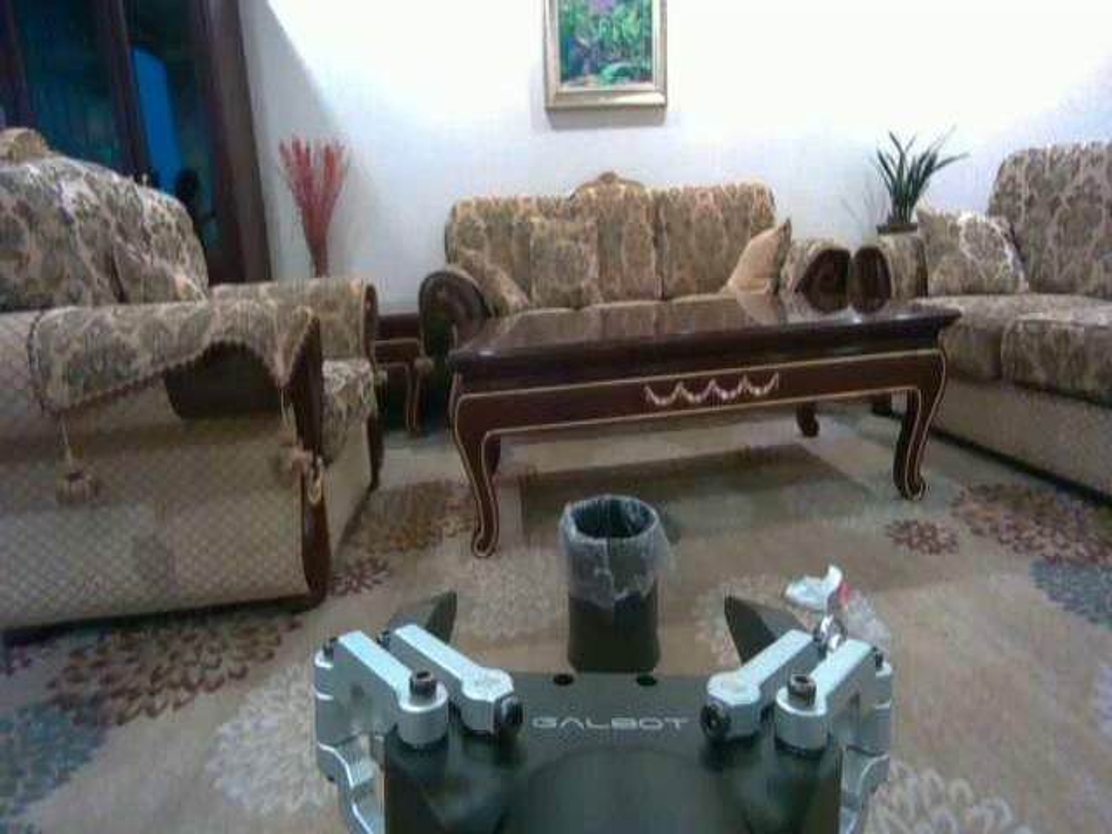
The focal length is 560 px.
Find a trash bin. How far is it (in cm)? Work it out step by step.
Location: (608, 621)
Edge pixels: (569, 583), (655, 583)
Apparent span = 655 - 569 = 86 px
Actual span ≈ 19.4 cm
Depth = focal length · actual span / apparent span = 560 · 19.4 / 86 = 126.3 cm
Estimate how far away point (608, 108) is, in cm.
360.8
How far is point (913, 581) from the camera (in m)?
1.543
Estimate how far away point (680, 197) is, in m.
3.482
